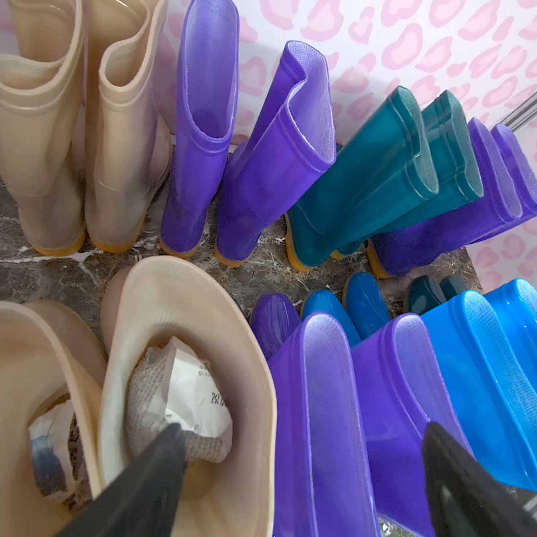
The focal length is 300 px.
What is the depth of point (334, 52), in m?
0.495
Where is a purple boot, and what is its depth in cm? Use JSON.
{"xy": [211, 23], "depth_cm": 26.5}
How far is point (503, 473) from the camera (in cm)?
26.0
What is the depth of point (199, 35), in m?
0.251
